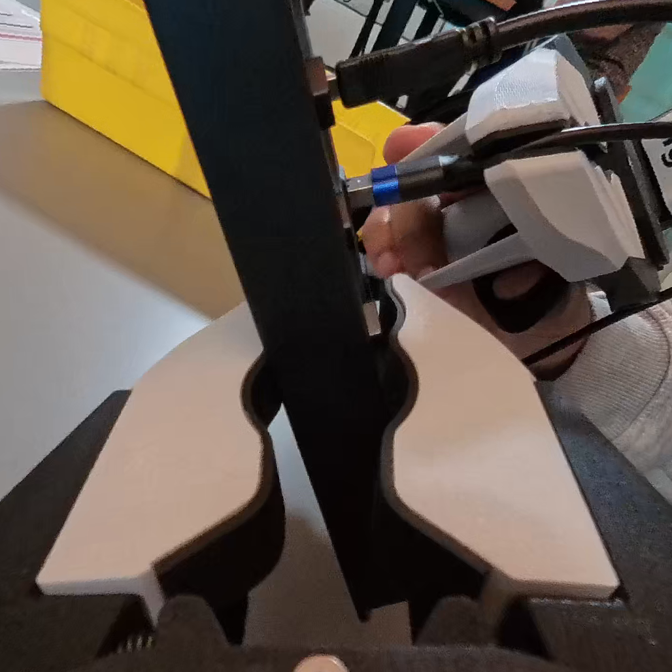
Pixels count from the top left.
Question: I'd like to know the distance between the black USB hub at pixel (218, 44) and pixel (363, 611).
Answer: Around 11.7 centimeters.

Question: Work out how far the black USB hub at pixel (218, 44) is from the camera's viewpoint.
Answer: 7.3 centimeters.

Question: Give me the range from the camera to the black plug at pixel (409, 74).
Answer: Roughly 10.2 centimeters.

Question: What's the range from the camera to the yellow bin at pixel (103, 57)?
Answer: Roughly 38.6 centimeters.

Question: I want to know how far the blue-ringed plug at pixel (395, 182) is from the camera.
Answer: 11.1 centimeters, roughly.

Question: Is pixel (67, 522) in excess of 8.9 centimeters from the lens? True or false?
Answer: false

